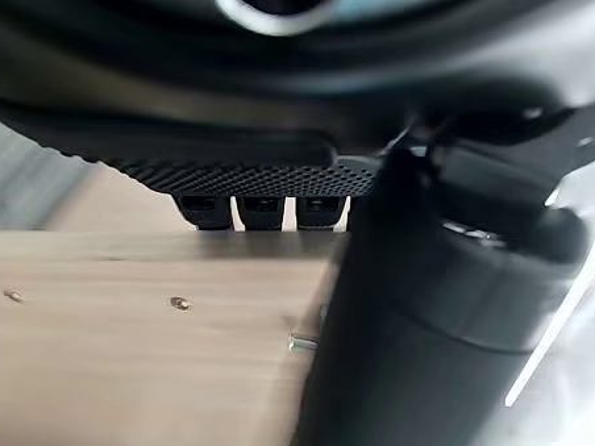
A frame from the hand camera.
<question>i need the depth for the spot at (500, 62)</question>
<answer>Depth: 49 millimeters.</answer>
<question>Which would the camera see as farther away: the spot at (37, 294) or the spot at (16, 330)?</question>
<answer>I think the spot at (16, 330).</answer>
<question>From the camera's viewpoint, is the spot at (382, 229) closer in than the spot at (220, 299)? Answer yes or no.</question>
<answer>yes</answer>
<question>Is the spot at (175, 363) nearer the camera than the spot at (288, 115), or is it the reverse?</question>
<answer>The spot at (288, 115), by the look of it.</answer>
<question>What distance is there between the spot at (500, 62) and the spot at (175, 363)?</question>
<answer>The distance is about 172 millimeters.</answer>
